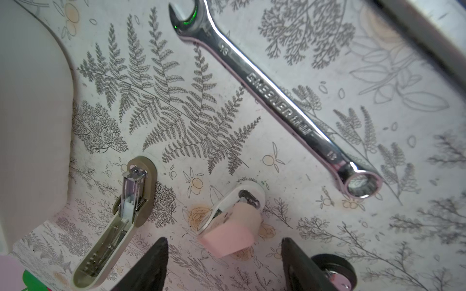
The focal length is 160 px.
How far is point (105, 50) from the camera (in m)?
0.126
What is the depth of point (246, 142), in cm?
12.2
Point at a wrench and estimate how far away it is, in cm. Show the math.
Position in the image: (360, 181)
Edges: (190, 15), (369, 196)
Span in the image = √((369 - 190)² + (196 - 15)²) = 255 px
Physical span ≈ 15.6 cm
Depth = focal length × physical span / span in the image = 160 × 15.6 / 255 = 9.8 cm
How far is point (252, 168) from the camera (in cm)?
12.8
